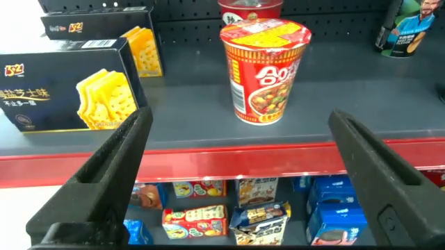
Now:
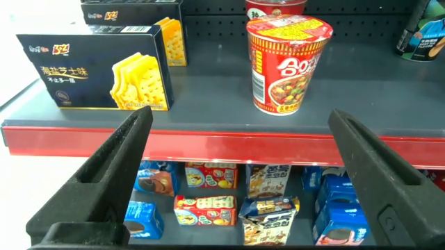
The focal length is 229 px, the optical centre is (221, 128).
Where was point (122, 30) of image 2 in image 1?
[83, 46]
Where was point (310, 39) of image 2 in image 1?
[288, 45]
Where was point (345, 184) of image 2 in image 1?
[334, 184]
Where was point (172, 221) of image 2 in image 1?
[161, 236]
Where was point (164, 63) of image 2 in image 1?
[134, 78]
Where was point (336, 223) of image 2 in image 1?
[328, 226]
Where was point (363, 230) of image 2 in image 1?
[356, 230]
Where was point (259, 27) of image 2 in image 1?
[234, 34]
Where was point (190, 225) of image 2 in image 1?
[181, 238]
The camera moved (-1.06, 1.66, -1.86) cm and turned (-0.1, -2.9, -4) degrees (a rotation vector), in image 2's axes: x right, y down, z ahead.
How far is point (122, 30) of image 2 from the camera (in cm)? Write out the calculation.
Same point in image 1: (83, 46)
Lens distortion: small
Corrected for the turn = (83, 46) rotated by (0.1, 2.9, 4) degrees = (104, 39)
Parallax in x = 104 − 122 = -18 px
Pixels from centre = 104 − 221 = -117 px
Depth = (focal length × move right − pixels from centre × move ahead) ÷ parallax = (229 × (-1.06) − (-117) × (-1.86)) ÷ (-18) = (-242.74 − 217.62) ÷ (-18) = -460.36 ÷ (-18) = 25.6 cm
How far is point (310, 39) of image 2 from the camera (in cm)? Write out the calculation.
Same point in image 1: (288, 45)
Lens distortion: small
Corrected for the turn = (288, 45) rotated by (0.1, 2.9, 4) degrees = (307, 49)
Parallax in y = 49 − 39 = 10 px
Pixels from centre = 49 − 128 = -79 px
Depth = (focal length × move down − pixels from centre × move ahead) ÷ parallax = (229 × 1.66 − (-79) × (-1.86)) ÷ 10 = (380.14 − 146.94) ÷ 10 = 233.2 ÷ 10 = 23.3 cm
